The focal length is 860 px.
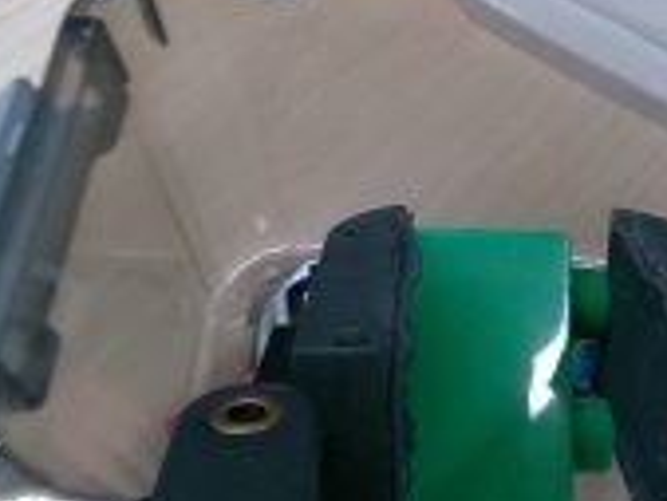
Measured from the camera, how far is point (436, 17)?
0.813 feet

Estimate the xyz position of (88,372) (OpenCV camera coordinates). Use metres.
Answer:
(-0.059, 0.030, 0.218)

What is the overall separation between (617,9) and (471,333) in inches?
6.73

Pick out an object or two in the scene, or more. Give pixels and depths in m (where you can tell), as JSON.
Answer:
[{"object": "open clear box", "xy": [25, 230]}, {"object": "half-round block", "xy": [487, 420], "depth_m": 0.094}]

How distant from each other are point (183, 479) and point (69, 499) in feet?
0.34

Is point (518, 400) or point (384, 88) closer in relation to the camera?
point (518, 400)

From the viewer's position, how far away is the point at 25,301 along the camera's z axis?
0.619 ft

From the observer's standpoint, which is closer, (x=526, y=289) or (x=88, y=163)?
(x=526, y=289)

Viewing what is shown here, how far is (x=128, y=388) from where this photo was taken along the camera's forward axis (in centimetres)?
24.7

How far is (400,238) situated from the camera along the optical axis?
0.328 feet

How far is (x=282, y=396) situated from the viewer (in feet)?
0.25

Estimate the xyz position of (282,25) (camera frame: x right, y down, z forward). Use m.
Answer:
(-0.014, -0.066, 0.254)

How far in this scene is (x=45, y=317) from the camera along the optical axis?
0.646 feet

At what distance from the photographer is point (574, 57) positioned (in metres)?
0.25

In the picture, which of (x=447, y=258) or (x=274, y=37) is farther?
(x=274, y=37)

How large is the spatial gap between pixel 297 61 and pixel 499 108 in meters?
0.07

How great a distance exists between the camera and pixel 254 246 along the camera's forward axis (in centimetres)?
33.6

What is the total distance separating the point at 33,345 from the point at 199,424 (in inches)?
5.07
